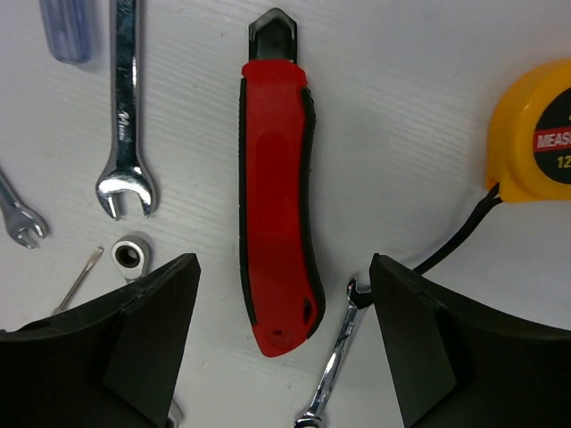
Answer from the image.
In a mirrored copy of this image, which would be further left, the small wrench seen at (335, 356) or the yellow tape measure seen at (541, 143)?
the yellow tape measure

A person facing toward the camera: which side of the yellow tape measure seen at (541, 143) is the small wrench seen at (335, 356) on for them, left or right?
right

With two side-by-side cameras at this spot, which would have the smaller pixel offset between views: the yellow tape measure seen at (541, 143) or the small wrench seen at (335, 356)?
the small wrench

